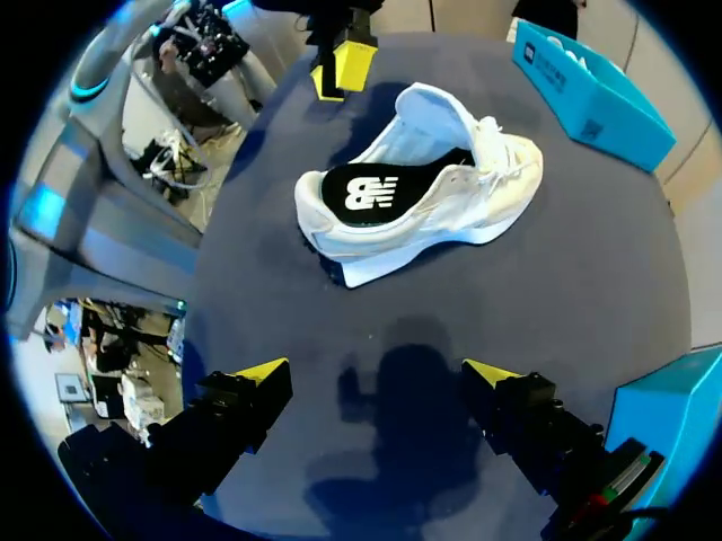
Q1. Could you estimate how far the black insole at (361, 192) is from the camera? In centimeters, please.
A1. 19.4 cm

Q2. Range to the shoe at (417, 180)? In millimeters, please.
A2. 221 mm

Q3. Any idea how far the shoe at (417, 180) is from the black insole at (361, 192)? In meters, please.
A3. 0.065 m

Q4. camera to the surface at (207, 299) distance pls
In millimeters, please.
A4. 293 mm

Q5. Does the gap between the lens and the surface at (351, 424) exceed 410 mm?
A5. no

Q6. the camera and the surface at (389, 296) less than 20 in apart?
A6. yes

